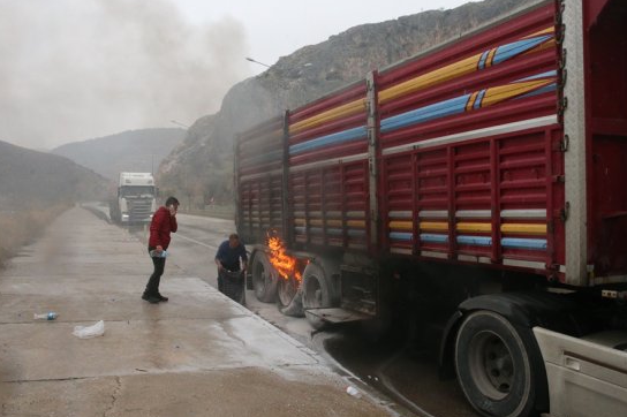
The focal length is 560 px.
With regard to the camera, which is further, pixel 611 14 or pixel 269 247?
pixel 269 247

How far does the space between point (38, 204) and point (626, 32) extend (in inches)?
1843

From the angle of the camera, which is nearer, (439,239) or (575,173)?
(575,173)

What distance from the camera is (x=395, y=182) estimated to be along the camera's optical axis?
19.1 ft

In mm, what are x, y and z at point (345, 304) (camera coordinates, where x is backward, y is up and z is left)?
(-6983, -1178, -382)

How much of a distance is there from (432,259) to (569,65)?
6.84 ft

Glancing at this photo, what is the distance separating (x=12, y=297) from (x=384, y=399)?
18.9ft

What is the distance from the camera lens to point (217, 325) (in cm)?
643

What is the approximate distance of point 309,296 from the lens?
7978 millimetres

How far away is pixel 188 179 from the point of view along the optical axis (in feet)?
234

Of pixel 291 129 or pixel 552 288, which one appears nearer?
pixel 552 288

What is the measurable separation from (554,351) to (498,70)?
2.09m

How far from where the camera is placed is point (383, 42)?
48675 mm

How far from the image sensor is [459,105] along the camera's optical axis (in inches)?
190

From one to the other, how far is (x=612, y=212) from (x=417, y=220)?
1.81 m

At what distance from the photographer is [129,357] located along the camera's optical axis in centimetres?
491

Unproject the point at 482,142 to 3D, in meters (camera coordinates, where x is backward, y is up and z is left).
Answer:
(-4.57, 0.53, -1.33)

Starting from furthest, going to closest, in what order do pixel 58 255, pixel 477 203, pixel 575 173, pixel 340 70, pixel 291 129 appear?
pixel 340 70, pixel 58 255, pixel 291 129, pixel 477 203, pixel 575 173

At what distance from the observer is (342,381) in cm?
461

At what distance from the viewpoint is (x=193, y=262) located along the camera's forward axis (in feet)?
48.2

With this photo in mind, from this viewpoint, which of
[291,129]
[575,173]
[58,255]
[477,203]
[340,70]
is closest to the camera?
[575,173]

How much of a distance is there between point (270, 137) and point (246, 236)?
2167 millimetres

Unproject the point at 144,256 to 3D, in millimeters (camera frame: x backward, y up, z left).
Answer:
(-14026, -1211, 4274)
